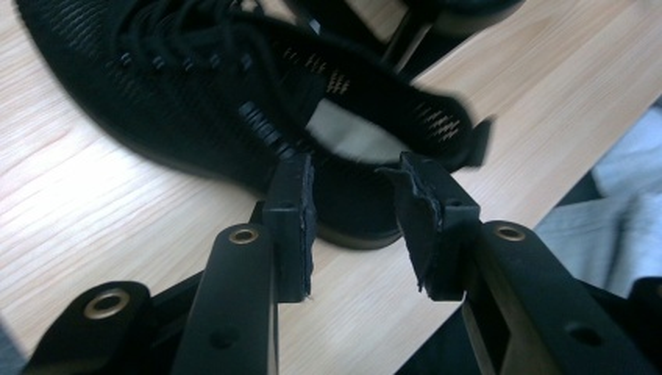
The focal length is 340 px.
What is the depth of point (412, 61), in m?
0.271
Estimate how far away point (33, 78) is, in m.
0.223
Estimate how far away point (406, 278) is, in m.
0.240
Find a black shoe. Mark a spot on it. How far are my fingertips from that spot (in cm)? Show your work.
Where the fingertips would meet: at (346, 173), depth ≈ 10.8 cm
Black shoe: at (200, 80), depth ≈ 19.4 cm
Forward = object depth − fingertip depth = 19.4 − 10.8 = 8.6 cm
Right of the fingertips ≈ -8.0 cm
Down from the fingertips ≈ -5.7 cm
Total distance = √(forward² + right² + down²) = √(8.6² + (-8.0)² + (-5.7)²) = 13.1 cm
